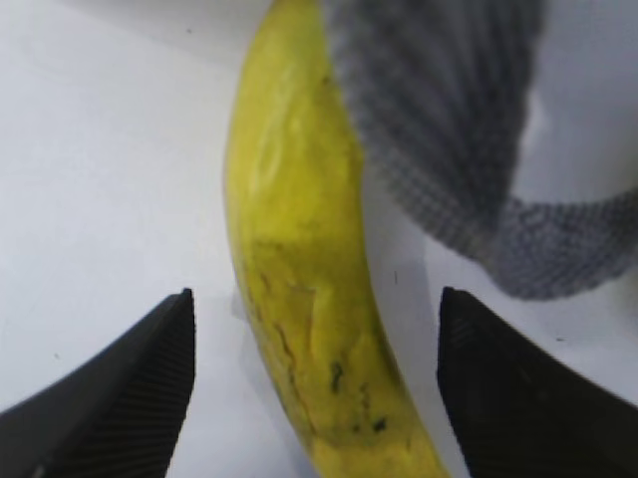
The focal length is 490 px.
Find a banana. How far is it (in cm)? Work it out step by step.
Position in the image: (298, 268)
Endpoints: (236, 272), (363, 238)
Apparent size = sqrt((363 - 236)^2 + (272 - 238)^2) = 131 px
Physical size: about 3.2 cm
Depth = focal length * physical size / apparent size = 490 * 3.2 / 131 = 12.0 cm
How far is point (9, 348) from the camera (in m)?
0.150
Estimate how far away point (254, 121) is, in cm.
11.1
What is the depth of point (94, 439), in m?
0.068
